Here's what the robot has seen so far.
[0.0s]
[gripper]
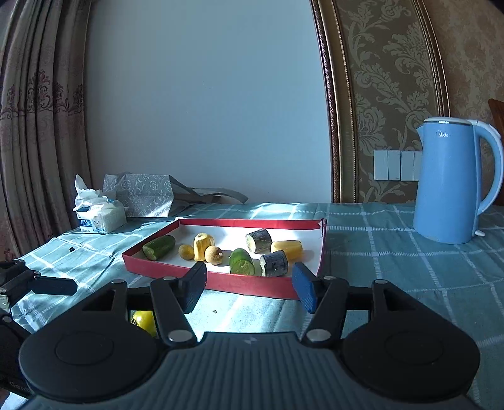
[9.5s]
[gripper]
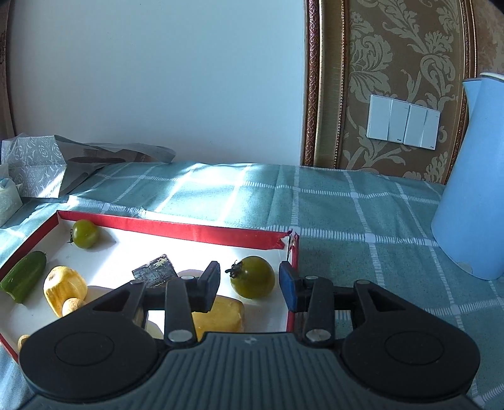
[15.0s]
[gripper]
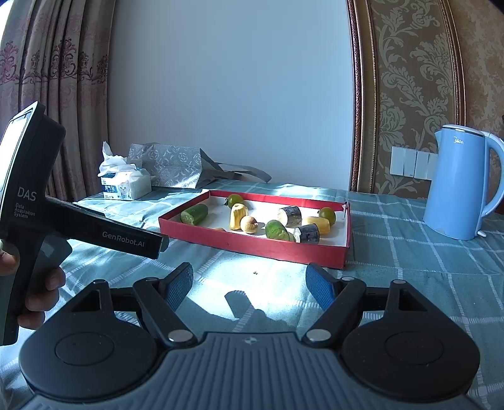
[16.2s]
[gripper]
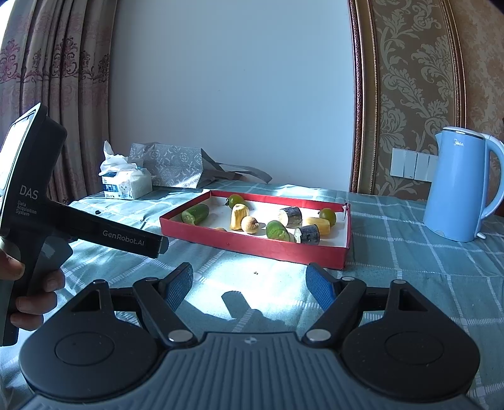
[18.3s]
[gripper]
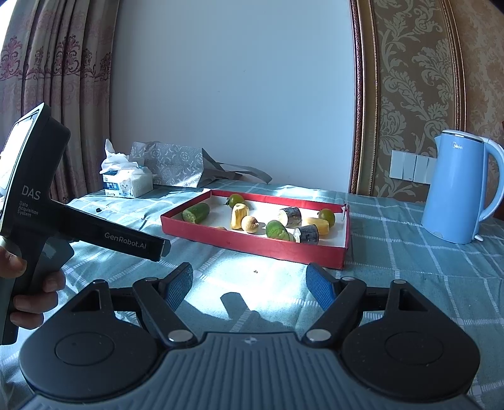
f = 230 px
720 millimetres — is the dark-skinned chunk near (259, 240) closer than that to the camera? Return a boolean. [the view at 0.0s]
True
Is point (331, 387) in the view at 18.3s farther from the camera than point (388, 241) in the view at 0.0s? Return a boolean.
False
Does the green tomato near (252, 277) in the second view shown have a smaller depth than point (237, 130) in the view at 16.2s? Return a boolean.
True
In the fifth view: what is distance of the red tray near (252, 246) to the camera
Approx. 343 millimetres
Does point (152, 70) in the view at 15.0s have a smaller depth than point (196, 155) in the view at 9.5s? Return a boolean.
False
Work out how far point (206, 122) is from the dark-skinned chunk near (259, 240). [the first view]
Approx. 618 millimetres
